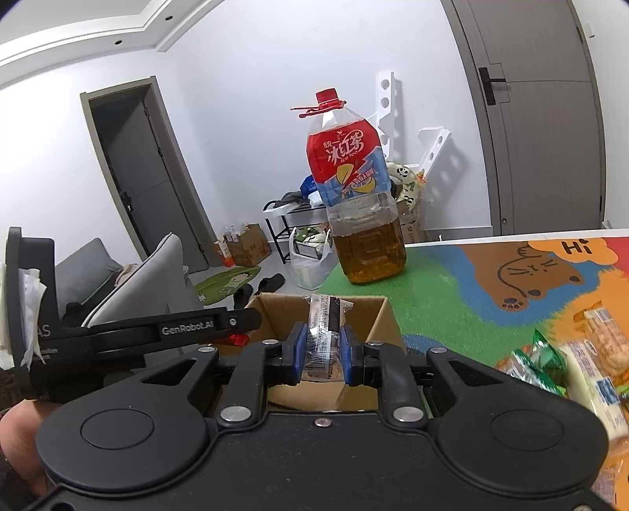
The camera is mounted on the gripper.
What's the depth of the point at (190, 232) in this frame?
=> 269.6 centimeters
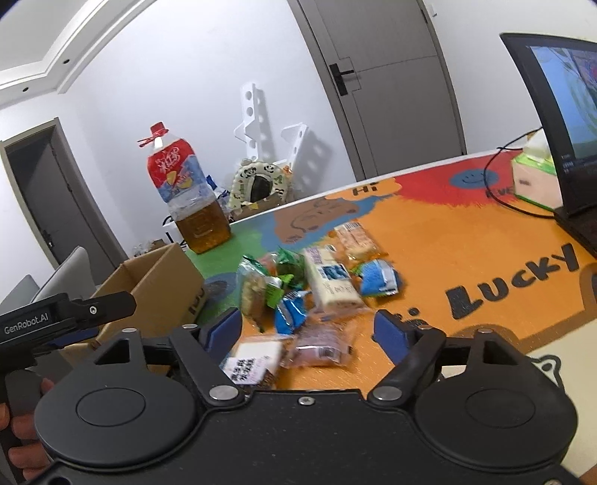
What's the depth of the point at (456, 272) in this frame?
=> 26.3 centimeters
